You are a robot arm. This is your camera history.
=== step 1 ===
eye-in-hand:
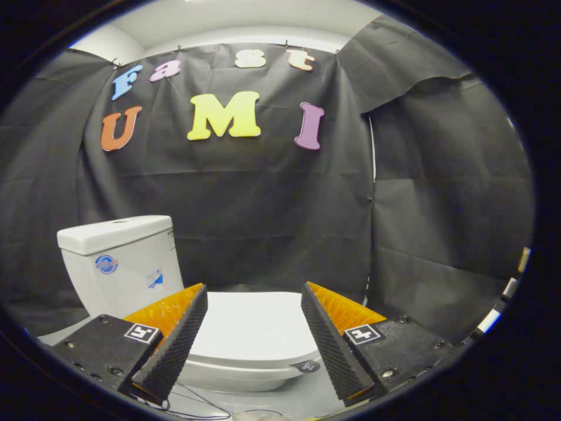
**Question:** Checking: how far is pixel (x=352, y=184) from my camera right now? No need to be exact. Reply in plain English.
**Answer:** In this image, the depth of pixel (x=352, y=184) is roughly 97 centimetres.

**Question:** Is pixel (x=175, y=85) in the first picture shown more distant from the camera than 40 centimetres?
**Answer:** Yep

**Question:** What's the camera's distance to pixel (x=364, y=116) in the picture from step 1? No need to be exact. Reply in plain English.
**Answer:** By my estimate, pixel (x=364, y=116) in the picture from step 1 is 84 centimetres from the camera.

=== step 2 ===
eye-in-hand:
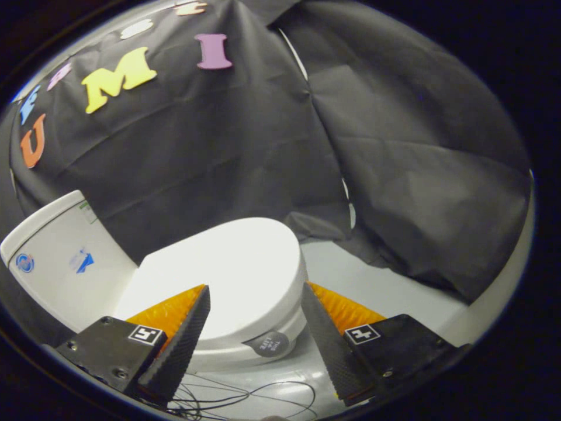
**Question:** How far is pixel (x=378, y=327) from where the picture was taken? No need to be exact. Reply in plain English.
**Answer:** Pixel (x=378, y=327) appears at a camera distance of 7 centimetres.

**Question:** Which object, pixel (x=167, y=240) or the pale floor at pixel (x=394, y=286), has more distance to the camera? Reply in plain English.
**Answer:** Between pixel (x=167, y=240) and the pale floor at pixel (x=394, y=286), the more distant from the lens is pixel (x=167, y=240).

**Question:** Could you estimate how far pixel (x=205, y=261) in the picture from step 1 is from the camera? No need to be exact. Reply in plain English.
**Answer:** The camera sees pixel (x=205, y=261) in the picture from step 1 at a depth of 102 centimetres.

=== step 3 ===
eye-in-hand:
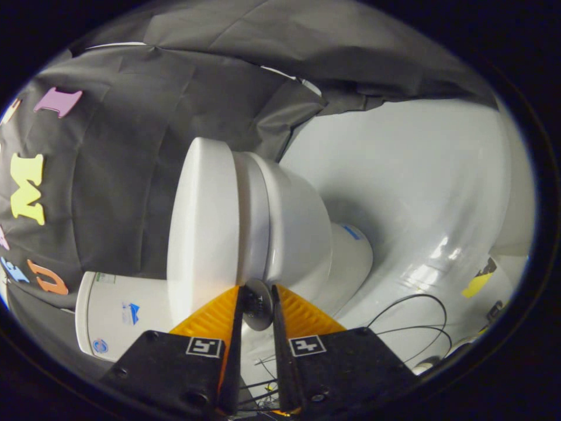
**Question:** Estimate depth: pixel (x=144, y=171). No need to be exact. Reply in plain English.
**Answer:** The depth of pixel (x=144, y=171) is 69 centimetres.

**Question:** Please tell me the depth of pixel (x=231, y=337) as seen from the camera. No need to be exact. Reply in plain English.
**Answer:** Pixel (x=231, y=337) sits 7 centimetres from the camera.

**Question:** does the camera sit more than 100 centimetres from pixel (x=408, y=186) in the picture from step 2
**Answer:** Nope

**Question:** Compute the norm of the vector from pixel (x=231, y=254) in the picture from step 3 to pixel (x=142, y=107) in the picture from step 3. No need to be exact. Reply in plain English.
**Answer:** In the real scene, pixel (x=231, y=254) in the picture from step 3 and pixel (x=142, y=107) in the picture from step 3 are separated by 89 centimetres, point to point.

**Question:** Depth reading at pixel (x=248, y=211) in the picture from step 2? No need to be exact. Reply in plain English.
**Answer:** Pixel (x=248, y=211) in the picture from step 2 appears at a camera distance of 107 centimetres.

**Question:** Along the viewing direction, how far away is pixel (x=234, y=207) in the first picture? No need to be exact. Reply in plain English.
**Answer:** The estimated depth of pixel (x=234, y=207) in the first picture from the camera is 99 centimetres.

